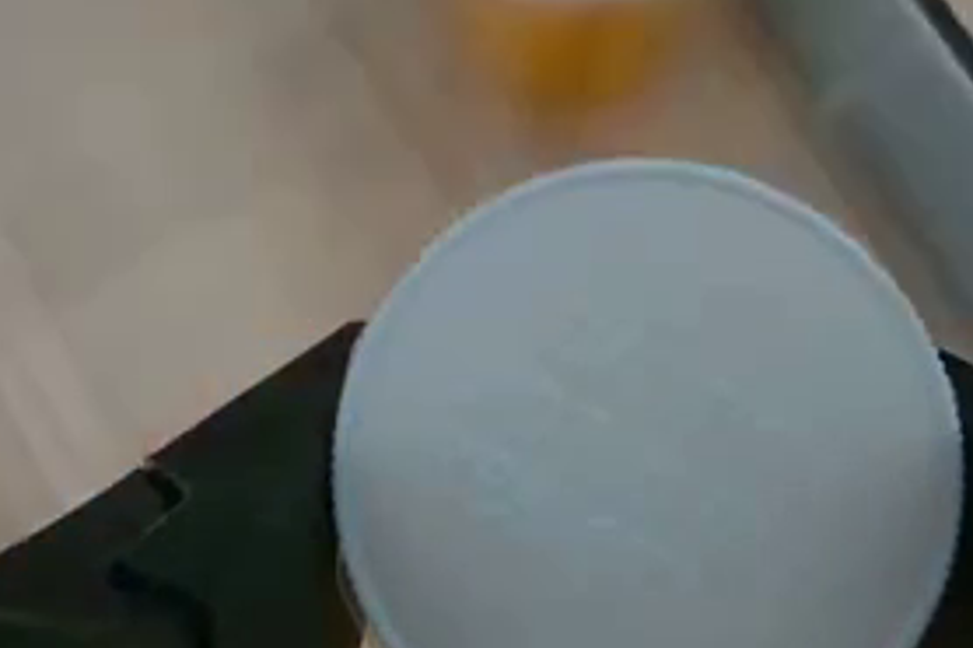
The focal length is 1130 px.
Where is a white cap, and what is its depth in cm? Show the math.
Position in the image: (645, 481)
Edge pixels: (334, 474), (960, 474)
Apparent span = 960 - 334 = 626 px
True span ~ 4.5 cm
Distance from the camera = focal length * true span / apparent span = 1130 * 4.5 / 626 = 8.1 cm
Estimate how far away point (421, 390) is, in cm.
8.0
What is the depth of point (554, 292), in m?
0.08
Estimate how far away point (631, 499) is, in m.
0.08
